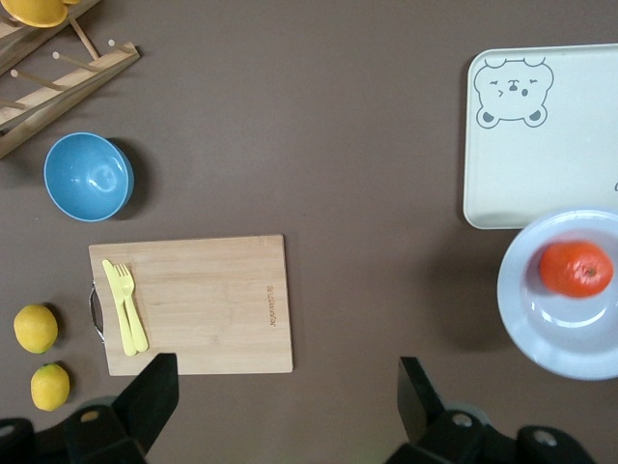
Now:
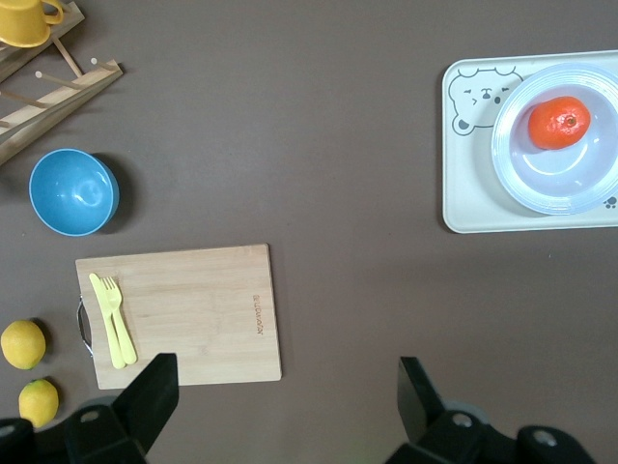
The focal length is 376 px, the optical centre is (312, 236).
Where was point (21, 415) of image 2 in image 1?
[33, 399]
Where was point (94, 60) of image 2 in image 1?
[111, 42]
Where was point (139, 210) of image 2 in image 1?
[153, 197]
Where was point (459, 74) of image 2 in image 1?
[485, 65]
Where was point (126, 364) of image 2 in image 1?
[137, 352]
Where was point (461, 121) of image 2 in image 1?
[485, 113]
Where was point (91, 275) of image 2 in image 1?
[104, 262]
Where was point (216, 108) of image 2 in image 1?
[234, 95]
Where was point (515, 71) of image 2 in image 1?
[544, 62]
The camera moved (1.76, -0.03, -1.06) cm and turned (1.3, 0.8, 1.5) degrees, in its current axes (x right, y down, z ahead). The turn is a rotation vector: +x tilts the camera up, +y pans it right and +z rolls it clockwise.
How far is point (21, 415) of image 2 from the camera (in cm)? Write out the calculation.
Match in image 1: (33, 399)
Lens distortion: small
With the camera's turn undone = (33, 399) rotated by (-1.3, -0.8, -1.5) degrees = (26, 419)
Shift in x = 26 - 21 = 5 px, too small to triangulate
Depth by eye: about 63.9 cm
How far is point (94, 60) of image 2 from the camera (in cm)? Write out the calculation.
Match in image 1: (111, 42)
Lens distortion: small
With the camera's turn undone = (111, 42) rotated by (-1.3, -0.8, -1.5) degrees = (102, 57)
Shift in x = 102 - 94 = 8 px, too small to triangulate
Depth by eye: about 57.0 cm
